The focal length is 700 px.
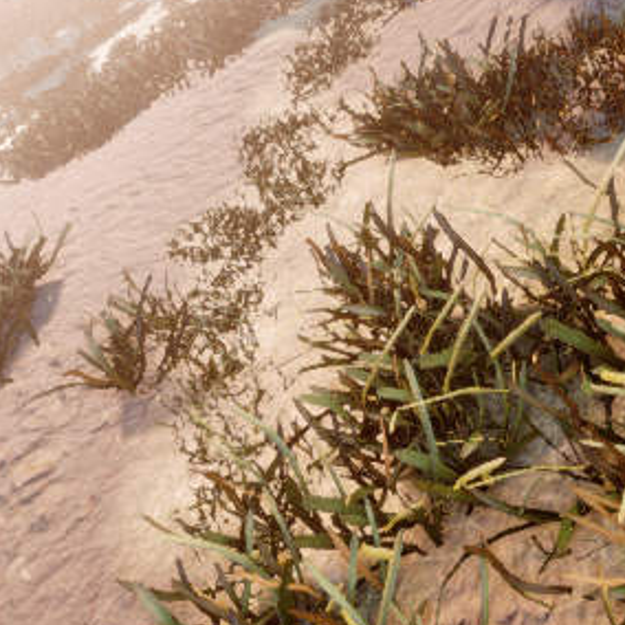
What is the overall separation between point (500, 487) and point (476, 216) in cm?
304

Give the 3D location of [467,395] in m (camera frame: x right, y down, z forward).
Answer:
(1.07, 0.52, 4.92)

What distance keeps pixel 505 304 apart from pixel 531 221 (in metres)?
1.89

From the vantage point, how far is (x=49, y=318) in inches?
409

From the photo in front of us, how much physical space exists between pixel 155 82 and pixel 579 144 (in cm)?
1356

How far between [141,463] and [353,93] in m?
7.29

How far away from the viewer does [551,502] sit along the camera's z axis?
14.6ft

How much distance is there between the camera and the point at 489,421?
5.17m

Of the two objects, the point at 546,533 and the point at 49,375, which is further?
the point at 49,375

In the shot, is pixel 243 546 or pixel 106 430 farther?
pixel 106 430

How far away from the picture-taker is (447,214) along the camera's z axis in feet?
24.0

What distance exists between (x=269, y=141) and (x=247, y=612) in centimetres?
879

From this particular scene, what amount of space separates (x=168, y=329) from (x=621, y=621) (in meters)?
6.10

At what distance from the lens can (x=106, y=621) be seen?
5.93m

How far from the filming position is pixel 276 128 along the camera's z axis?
12.4m

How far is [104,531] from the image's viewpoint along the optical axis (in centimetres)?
672

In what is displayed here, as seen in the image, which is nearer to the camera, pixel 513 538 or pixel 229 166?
pixel 513 538

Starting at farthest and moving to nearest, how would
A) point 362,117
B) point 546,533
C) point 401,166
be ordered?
point 362,117
point 401,166
point 546,533

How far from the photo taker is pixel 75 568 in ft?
21.4

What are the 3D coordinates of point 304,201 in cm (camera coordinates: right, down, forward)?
(-9, -161, 983)

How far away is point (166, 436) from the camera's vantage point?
7358 mm

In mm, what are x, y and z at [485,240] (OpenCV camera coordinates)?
(1657, -709, 6592)

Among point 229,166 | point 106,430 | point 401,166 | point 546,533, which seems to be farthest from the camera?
point 229,166
